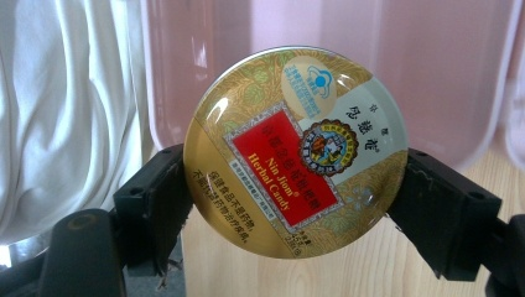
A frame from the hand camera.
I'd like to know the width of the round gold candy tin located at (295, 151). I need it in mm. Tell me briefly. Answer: Somewhere near 64 mm.
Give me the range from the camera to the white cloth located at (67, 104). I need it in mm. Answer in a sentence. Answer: I'd say 236 mm.
